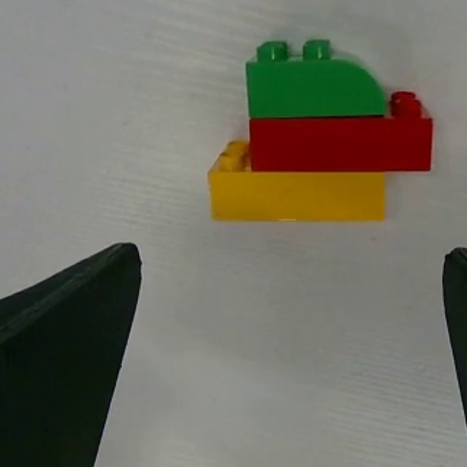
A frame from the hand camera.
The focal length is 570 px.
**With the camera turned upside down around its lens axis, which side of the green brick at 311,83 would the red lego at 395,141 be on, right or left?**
left

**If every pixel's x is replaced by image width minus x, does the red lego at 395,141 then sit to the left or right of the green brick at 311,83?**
left

